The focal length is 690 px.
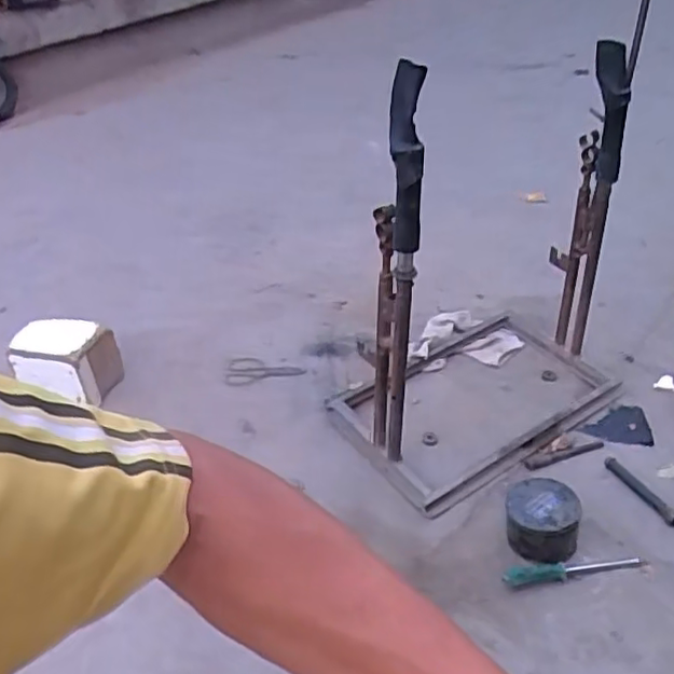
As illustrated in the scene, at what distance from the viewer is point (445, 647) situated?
33.1cm

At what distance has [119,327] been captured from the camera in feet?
6.14

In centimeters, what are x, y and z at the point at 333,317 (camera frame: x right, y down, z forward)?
(-0.8, -5.0, 178.8)

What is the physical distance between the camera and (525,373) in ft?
5.10

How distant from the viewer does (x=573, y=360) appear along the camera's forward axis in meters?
1.52

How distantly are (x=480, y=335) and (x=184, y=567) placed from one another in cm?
133.7

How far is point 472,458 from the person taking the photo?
1413 millimetres

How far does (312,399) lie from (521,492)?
0.52 m

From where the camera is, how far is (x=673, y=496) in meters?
1.23

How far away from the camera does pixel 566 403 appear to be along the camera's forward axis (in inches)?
56.27

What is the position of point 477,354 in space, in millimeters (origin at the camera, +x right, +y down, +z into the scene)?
(327, 40, 1600)

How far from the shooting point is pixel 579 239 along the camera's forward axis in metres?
1.38

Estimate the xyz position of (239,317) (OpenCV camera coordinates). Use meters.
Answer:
(-0.275, -0.055, 1.953)

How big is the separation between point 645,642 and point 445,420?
1.910 ft

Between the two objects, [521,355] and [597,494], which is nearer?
[597,494]

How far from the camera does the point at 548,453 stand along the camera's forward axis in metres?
1.36

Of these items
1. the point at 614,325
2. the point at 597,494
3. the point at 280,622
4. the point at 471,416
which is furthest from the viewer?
the point at 614,325

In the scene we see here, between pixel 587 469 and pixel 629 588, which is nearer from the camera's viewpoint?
pixel 629 588

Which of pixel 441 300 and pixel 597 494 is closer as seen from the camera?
pixel 597 494

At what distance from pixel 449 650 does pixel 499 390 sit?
48.84 inches

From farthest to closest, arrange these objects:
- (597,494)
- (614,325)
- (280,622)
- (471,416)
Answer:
(614,325) > (471,416) > (597,494) > (280,622)

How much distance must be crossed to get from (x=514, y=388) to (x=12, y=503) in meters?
1.37
